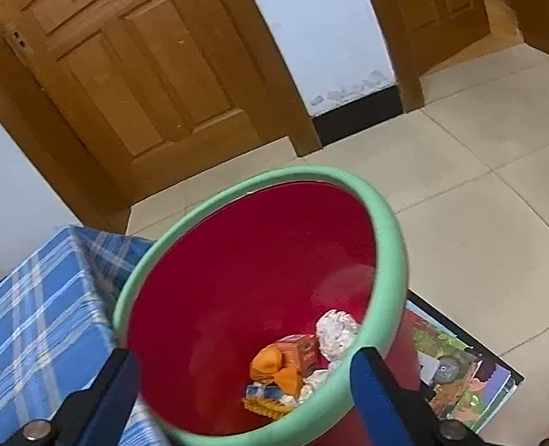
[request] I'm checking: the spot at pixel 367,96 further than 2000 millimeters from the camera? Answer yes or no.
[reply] no
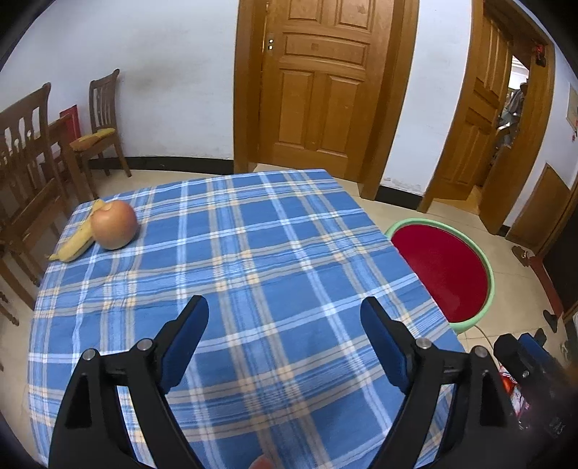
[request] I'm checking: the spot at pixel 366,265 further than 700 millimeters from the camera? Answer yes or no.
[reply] no
